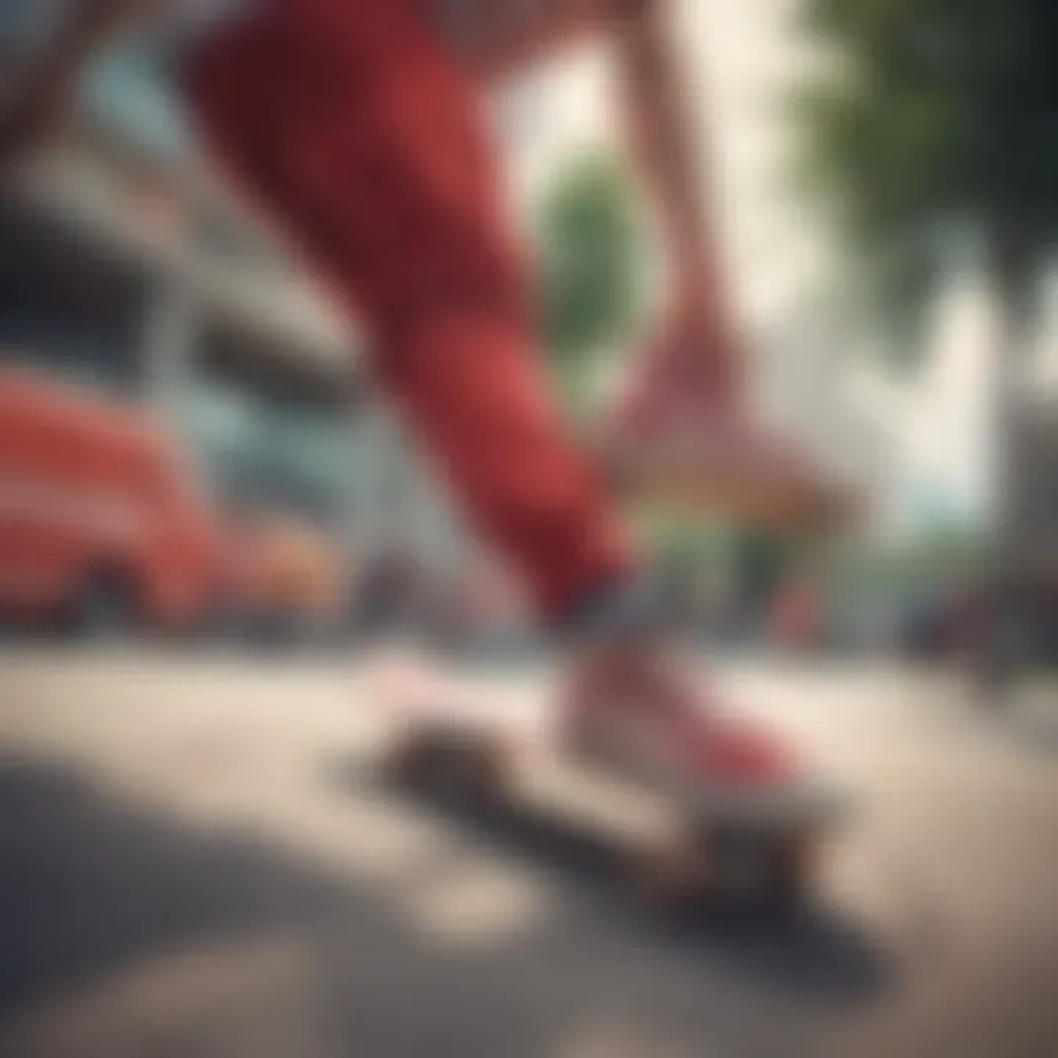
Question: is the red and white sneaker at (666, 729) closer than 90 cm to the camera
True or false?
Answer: False.

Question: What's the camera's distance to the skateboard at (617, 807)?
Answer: About 183.5 cm.

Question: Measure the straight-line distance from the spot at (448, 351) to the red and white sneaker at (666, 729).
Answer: About 47.8 cm.

